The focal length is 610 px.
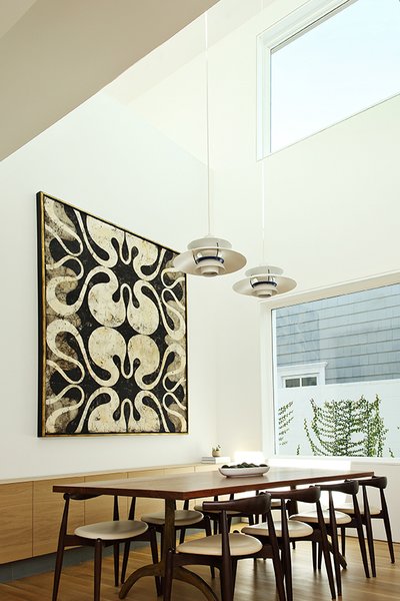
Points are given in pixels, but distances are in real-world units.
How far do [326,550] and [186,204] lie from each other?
170 inches

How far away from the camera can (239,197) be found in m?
7.09

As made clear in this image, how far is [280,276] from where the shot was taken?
4.16 meters

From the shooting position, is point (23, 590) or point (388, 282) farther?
point (388, 282)

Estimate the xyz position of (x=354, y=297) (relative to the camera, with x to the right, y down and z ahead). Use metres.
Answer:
(1.55, -0.03, 6.11)

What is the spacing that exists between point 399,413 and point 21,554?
346 cm

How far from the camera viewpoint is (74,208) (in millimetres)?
5340

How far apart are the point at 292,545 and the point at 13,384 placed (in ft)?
8.70

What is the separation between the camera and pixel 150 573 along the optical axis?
348 cm

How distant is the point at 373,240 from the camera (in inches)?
230

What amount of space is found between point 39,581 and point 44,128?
291 centimetres

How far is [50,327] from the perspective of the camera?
4.95 meters

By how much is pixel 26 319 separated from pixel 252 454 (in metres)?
2.89

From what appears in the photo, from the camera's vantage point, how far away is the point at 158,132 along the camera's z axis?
6.65m

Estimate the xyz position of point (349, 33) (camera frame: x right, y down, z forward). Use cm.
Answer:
(160, -285, 651)

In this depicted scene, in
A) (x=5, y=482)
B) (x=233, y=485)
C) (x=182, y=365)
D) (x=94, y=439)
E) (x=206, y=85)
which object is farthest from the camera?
(x=206, y=85)

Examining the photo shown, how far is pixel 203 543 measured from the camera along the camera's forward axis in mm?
3141

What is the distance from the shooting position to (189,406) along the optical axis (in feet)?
21.4

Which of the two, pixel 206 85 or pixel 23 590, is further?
pixel 206 85

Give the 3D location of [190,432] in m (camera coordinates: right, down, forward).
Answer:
(-0.10, 1.40, 6.48)

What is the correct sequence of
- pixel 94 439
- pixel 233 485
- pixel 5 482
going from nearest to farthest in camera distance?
pixel 233 485 → pixel 5 482 → pixel 94 439

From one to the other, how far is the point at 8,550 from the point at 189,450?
2.64 meters

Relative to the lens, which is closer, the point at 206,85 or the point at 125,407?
the point at 125,407
